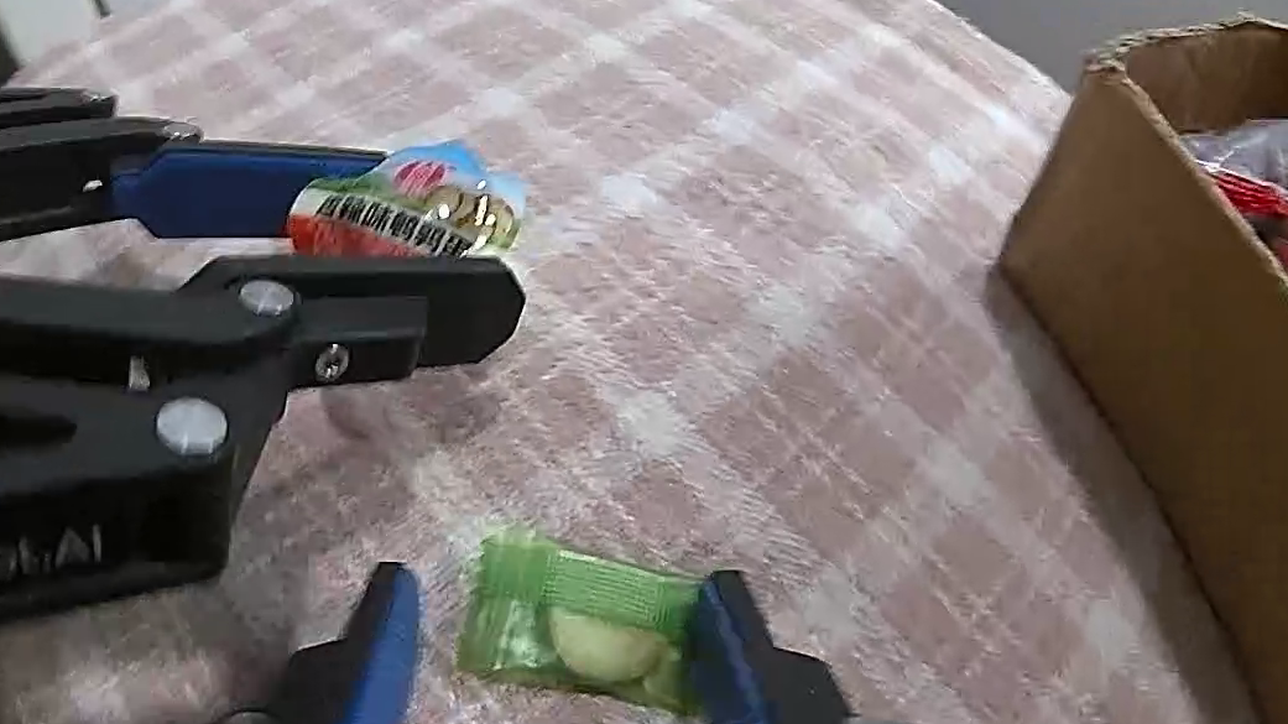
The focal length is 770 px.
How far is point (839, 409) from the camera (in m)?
0.14
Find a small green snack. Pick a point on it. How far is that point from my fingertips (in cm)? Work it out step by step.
Where the fingertips would meet: pixel (556, 604), depth ≈ 12.9 cm
Small green snack: pixel (562, 619), depth ≈ 12.3 cm
Ahead = object depth - fingertip depth = 12.3 - 12.9 = -0.6 cm
Right of the fingertips ≈ 0.1 cm
Down from the fingertips ≈ 0.1 cm
Total distance = √(ahead² + right² + down²) = √((-0.6)² + 0.1² + 0.1²) = 0.6 cm
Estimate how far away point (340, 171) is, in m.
0.14
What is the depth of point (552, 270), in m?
0.17
